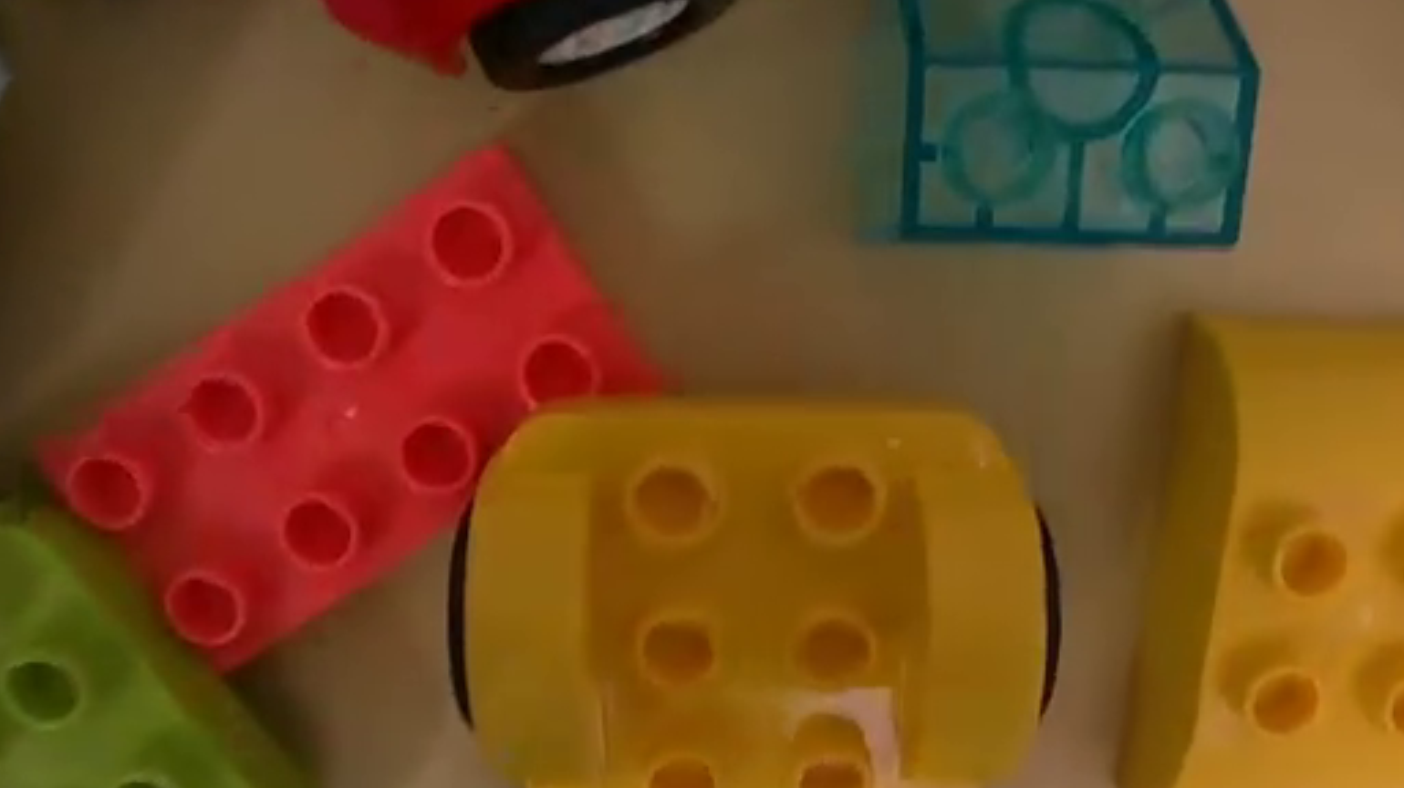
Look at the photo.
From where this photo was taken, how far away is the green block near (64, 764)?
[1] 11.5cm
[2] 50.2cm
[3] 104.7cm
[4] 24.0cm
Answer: 1
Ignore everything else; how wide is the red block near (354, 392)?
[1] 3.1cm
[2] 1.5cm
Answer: 1
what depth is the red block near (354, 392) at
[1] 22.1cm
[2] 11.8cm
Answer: 2
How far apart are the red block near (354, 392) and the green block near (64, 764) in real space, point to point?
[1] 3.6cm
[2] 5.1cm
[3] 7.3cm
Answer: 2
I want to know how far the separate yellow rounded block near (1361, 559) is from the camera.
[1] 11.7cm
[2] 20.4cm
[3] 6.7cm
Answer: 1
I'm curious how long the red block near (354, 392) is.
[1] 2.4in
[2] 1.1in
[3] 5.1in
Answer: 1
